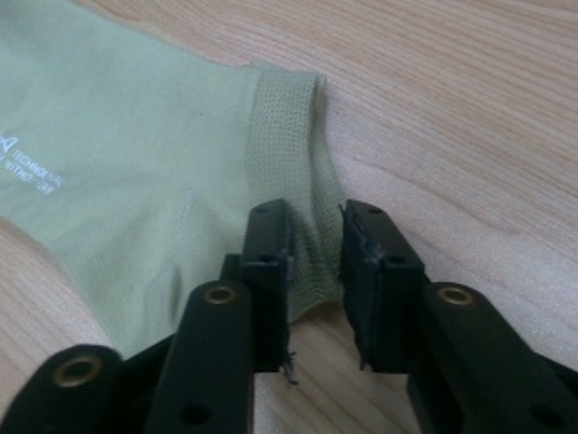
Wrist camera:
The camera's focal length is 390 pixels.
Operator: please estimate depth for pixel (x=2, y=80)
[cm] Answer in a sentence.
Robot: The camera is separated from pixel (x=2, y=80) by 14.1 centimeters.
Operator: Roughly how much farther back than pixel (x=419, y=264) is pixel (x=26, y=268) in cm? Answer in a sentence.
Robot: Relative to the camera, pixel (x=26, y=268) is deeper than pixel (x=419, y=264) by 5.3 centimeters.
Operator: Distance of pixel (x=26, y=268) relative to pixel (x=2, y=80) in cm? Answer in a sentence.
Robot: Pixel (x=26, y=268) lies at a distance from pixel (x=2, y=80) of about 7.2 centimeters.
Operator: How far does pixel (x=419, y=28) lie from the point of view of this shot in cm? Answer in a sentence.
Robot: The camera sees pixel (x=419, y=28) at a depth of 14.3 centimeters.
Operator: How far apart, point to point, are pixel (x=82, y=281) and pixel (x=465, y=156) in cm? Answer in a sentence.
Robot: Going straight from pixel (x=82, y=281) to pixel (x=465, y=156) covers 12.0 centimeters.
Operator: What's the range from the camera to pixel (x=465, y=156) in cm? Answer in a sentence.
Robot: The range from the camera to pixel (x=465, y=156) is 12.6 centimeters.
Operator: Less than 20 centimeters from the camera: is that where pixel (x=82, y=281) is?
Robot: yep
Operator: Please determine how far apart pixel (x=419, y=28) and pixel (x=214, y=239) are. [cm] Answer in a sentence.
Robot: The 3D distance between pixel (x=419, y=28) and pixel (x=214, y=239) comes to 10.9 centimeters.
